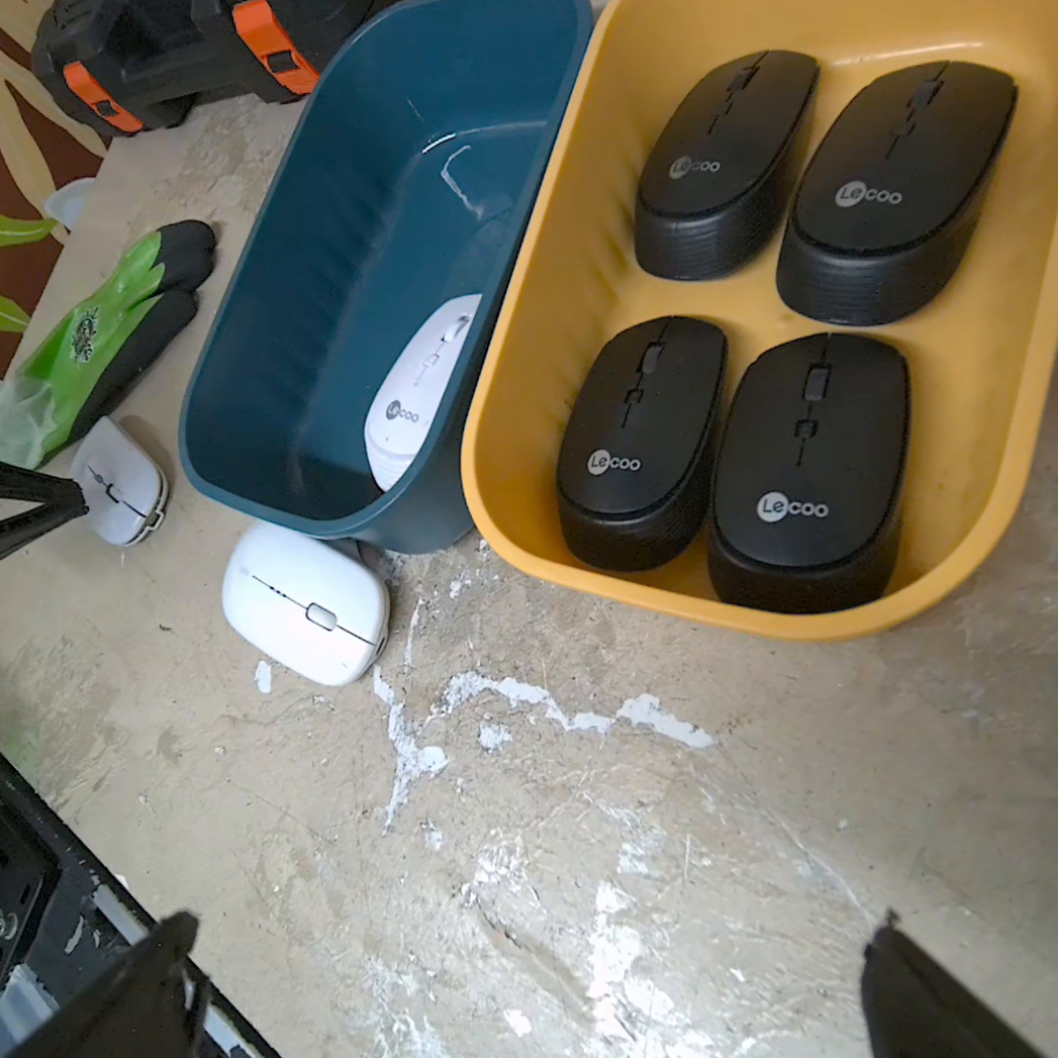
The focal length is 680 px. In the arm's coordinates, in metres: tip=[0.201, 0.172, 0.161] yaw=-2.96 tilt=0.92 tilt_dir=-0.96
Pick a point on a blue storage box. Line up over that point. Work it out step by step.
Blue storage box: at (388, 228)
Where the gripper would land: (742, 900)
Offset right in the picture ≈ -0.158 m
Offset up in the picture ≈ 0.322 m
Picture right, in the arm's axes = (cos(yaw), sin(yaw)) = (cos(-2.96), sin(-2.96)) = (-0.984, -0.181)
Picture up, in the arm's axes = (-sin(yaw), cos(yaw)) = (0.181, -0.984)
Move = offset right · picture right + offset up · picture up = -0.158 · (-0.984, -0.181) + 0.322 · (0.181, -0.984) = (0.214, -0.288) m
Goal = tip + move = (0.201, 0.172) + (0.214, -0.288) = (0.415, -0.116) m
Distance to move = √(0.214² + (-0.288)²) = 0.359 m
Already lined up (within 0.02 m)? 0.359 ≥ 0.02, so no
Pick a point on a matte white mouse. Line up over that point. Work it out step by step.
Matte white mouse: at (307, 603)
Where the gripper would land: (742, 900)
Offset right in the picture ≈ -0.177 m
Offset up in the picture ≈ 0.113 m
Picture right, in the arm's axes = (cos(yaw), sin(yaw)) = (cos(-2.96), sin(-2.96)) = (-0.984, -0.181)
Picture up, in the arm's axes = (-sin(yaw), cos(yaw)) = (0.181, -0.984)
Move = offset right · picture right + offset up · picture up = -0.177 · (-0.984, -0.181) + 0.113 · (0.181, -0.984) = (0.195, -0.079) m
Goal = tip + move = (0.201, 0.172) + (0.195, -0.079) = (0.396, 0.093) m
Distance to move = √(0.195² + (-0.079)²) = 0.210 m
Already lined up (within 0.02 m)? 0.210 ≥ 0.02, so no
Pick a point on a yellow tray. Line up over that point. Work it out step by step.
Yellow tray: at (1035, 26)
Where the gripper would land: (742, 900)
Offset right in the picture ≈ 0.129 m
Offset up in the picture ≈ 0.262 m
Picture right, in the arm's axes = (cos(yaw), sin(yaw)) = (cos(-2.96), sin(-2.96)) = (-0.984, -0.181)
Picture up, in the arm's axes = (-sin(yaw), cos(yaw)) = (0.181, -0.984)
Move = offset right · picture right + offset up · picture up = 0.129 · (-0.984, -0.181) + 0.262 · (0.181, -0.984) = (-0.080, -0.281) m
Goal = tip + move = (0.201, 0.172) + (-0.080, -0.281) = (0.121, -0.109) m
Distance to move = √((-0.080)² + (-0.281)²) = 0.292 m
Already lined up (within 0.02 m)? 0.292 ≥ 0.02, so no
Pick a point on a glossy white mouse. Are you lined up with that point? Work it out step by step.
Glossy white mouse: at (408, 397)
Where the gripper would land: (742, 900)
Offset right in the picture ≈ -0.117 m
Offset up in the picture ≈ 0.191 m
Picture right, in the arm's axes = (cos(yaw), sin(yaw)) = (cos(-2.96), sin(-2.96)) = (-0.984, -0.181)
Picture up, in the arm's axes = (-sin(yaw), cos(yaw)) = (0.181, -0.984)
Move = offset right · picture right + offset up · picture up = -0.117 · (-0.984, -0.181) + 0.191 · (0.181, -0.984) = (0.150, -0.167) m
Goal = tip + move = (0.201, 0.172) + (0.150, -0.167) = (0.351, 0.005) m
Distance to move = √(0.150² + (-0.167)²) = 0.224 m
Lined up (within 0.02 m)? 0.224 ≥ 0.02, so no
